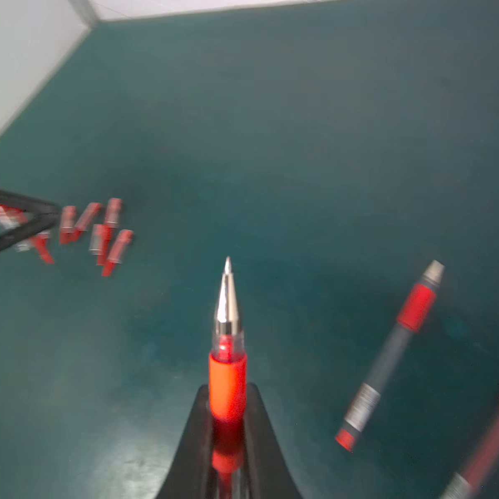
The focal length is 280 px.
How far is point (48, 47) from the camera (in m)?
0.602
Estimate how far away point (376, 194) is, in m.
0.247
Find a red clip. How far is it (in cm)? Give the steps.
Position in the image: (124, 238)
Endpoints: (107, 276), (127, 230)
Span in pixels = sqrt((127 - 107)^2 + (276 - 230)^2) = 50 px
Actual span: about 5.2 cm
Depth = focal length * actual span / span in pixels = 280 * 5.2 / 50 = 29.1 cm
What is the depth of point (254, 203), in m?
0.281
